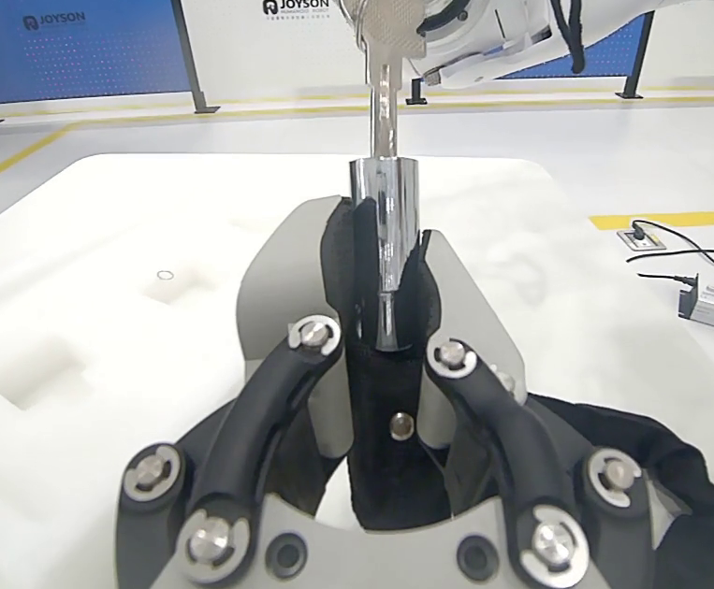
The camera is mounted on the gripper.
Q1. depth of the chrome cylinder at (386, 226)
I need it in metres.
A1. I'd say 0.110 metres.

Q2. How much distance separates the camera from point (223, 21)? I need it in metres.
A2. Maybe 2.569 metres.

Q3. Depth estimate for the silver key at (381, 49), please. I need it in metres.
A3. About 0.105 metres.

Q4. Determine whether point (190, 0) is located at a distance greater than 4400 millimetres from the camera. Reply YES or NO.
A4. NO.

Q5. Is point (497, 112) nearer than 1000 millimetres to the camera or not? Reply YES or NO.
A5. NO.

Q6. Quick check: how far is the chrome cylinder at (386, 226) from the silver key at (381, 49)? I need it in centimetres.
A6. 4.4 centimetres or so.

